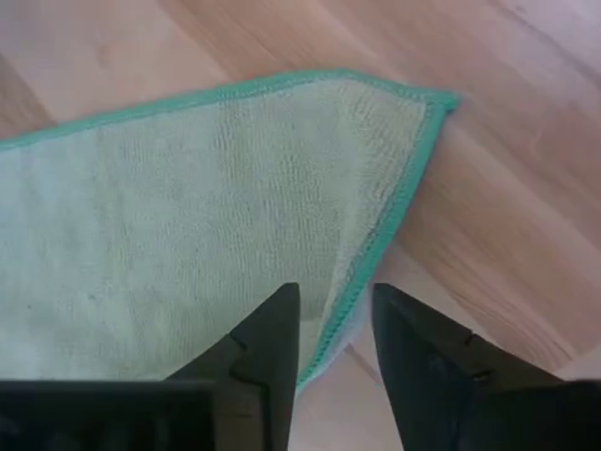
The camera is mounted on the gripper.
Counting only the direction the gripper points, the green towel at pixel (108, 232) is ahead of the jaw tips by 107 mm.
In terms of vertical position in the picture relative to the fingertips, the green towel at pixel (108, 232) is further up.
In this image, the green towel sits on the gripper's left.
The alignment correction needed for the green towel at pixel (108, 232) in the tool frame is 112 mm to the left and 23 mm down.
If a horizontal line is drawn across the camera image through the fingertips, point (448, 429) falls below it.
